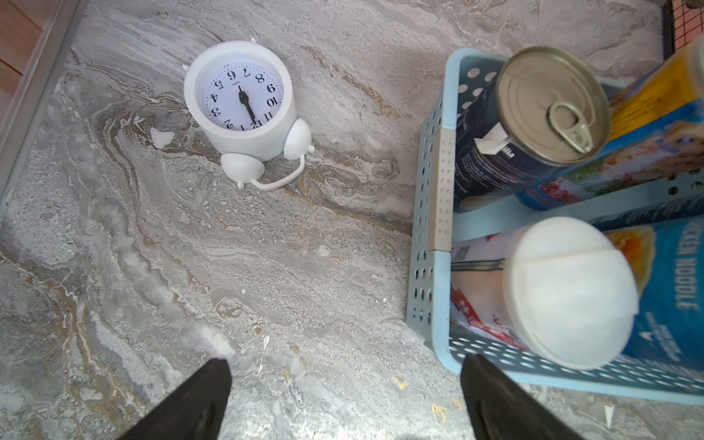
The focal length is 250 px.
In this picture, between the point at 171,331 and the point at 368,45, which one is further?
the point at 368,45

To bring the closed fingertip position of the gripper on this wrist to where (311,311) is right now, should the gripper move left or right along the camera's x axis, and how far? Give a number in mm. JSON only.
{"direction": "left", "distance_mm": 30}

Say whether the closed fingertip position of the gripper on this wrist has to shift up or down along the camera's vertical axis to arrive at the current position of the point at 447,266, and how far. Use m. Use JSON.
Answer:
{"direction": "up", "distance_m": 0.027}

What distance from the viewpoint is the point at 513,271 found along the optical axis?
4.52 inches

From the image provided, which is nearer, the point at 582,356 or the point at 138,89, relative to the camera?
the point at 582,356

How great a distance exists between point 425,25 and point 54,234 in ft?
1.342

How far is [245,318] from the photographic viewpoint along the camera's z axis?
0.687ft

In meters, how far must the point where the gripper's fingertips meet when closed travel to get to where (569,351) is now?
0.102

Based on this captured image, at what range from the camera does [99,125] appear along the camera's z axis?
22.4 centimetres

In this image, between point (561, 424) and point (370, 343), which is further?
point (370, 343)

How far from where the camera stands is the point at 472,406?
9.0 centimetres

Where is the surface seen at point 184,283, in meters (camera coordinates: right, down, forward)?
(-0.136, 0.047, 0.209)

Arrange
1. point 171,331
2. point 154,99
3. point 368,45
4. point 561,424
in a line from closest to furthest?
1. point 561,424
2. point 171,331
3. point 154,99
4. point 368,45

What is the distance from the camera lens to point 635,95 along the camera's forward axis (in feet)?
0.510

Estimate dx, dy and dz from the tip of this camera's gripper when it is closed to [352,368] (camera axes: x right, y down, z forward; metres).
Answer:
(0.006, 0.065, 0.116)

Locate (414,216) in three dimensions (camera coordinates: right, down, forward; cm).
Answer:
(6.5, -0.7, 23.3)

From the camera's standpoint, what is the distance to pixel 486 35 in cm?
29.1

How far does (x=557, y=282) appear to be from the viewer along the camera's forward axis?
4.48 inches

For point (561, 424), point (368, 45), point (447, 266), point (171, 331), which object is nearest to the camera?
point (561, 424)

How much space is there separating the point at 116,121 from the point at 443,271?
30.3 cm

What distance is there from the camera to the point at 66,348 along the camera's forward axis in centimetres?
19.2

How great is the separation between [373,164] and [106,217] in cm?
24.1

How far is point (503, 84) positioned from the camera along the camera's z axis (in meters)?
0.147

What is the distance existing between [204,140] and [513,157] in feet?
0.824

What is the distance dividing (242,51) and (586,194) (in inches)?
12.20

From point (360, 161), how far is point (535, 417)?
213 millimetres

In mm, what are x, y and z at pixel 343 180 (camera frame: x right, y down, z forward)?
(-2, -40, 240)
